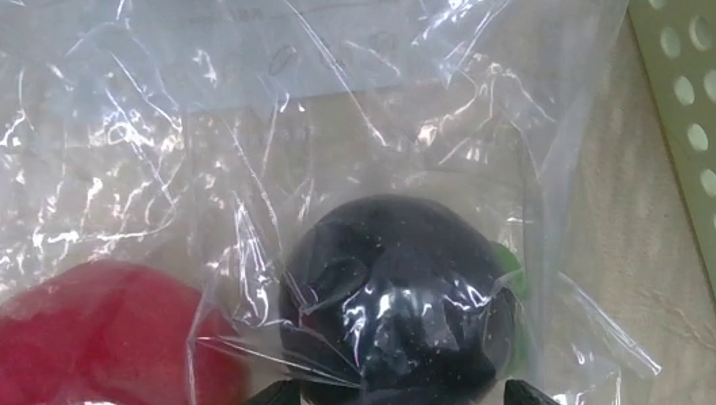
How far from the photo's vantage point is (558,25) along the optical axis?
0.616 ft

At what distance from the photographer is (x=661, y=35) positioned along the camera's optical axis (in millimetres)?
172

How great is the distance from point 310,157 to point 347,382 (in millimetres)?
80

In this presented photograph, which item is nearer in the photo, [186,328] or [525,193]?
[186,328]

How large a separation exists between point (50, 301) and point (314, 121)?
0.09 meters

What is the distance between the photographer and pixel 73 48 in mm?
181

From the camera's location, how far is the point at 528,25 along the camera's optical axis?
0.19 m

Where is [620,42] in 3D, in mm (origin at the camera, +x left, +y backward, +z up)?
(-87, -189, 53)

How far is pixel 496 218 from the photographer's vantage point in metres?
0.19

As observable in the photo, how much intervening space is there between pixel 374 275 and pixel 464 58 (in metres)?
0.09

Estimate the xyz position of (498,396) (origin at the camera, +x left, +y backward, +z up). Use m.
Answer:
(-0.049, -0.196, -0.067)

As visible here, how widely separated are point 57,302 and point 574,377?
162 millimetres

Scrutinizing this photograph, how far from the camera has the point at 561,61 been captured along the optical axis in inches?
7.44

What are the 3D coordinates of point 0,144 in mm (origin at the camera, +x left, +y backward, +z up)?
(104, -183, 17)

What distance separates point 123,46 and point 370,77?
0.07 metres

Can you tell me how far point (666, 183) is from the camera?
0.19m

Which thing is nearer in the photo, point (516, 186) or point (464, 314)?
point (464, 314)

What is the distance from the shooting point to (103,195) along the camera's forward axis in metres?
0.18

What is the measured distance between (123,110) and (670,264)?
0.19 meters

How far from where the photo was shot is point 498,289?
0.14 meters

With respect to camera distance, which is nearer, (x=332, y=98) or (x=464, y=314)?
(x=464, y=314)
